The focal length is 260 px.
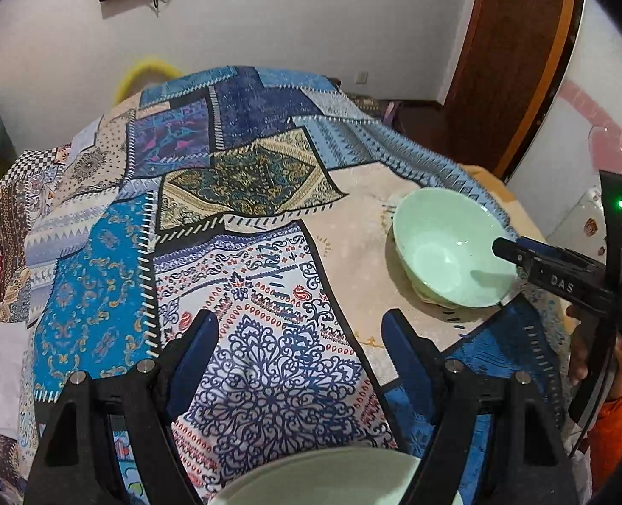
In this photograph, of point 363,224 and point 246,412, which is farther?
point 363,224

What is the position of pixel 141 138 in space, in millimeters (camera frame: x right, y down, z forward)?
(-359, -242, 430)

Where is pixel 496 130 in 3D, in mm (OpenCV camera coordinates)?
(1327, -845, 1351)

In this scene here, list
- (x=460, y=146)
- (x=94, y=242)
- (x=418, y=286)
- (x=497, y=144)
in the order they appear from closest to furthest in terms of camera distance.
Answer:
1. (x=418, y=286)
2. (x=94, y=242)
3. (x=497, y=144)
4. (x=460, y=146)

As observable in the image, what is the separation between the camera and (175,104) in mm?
469

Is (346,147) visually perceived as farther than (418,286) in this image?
Yes

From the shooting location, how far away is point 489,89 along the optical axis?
4.099ft

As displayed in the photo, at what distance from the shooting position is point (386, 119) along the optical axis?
48.24 inches

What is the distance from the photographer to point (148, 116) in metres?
0.449

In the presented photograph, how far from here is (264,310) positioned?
220 mm

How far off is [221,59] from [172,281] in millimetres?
1284

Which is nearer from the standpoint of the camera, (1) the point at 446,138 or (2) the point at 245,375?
(2) the point at 245,375

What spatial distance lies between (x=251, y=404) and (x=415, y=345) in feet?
0.457

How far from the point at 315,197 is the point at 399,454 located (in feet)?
0.993

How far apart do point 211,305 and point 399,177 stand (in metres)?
0.299

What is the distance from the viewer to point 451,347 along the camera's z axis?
0.206 m

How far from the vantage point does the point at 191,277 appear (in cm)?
23.0

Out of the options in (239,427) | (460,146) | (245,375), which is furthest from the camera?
(460,146)

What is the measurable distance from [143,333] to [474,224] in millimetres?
368

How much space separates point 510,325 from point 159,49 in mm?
1490

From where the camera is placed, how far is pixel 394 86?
156.2 cm

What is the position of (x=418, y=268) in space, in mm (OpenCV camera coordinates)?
(115, 18, 261)

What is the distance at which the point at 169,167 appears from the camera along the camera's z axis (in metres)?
0.344
